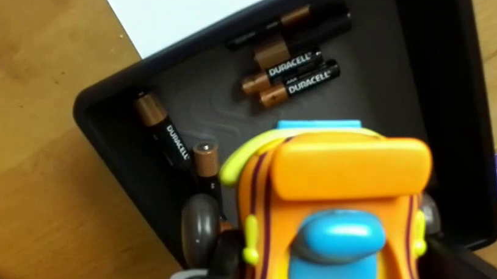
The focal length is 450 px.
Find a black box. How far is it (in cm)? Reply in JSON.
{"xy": [408, 88], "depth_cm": 24.9}
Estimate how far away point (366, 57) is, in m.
0.236
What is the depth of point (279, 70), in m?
0.224
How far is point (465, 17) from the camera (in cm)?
18.3
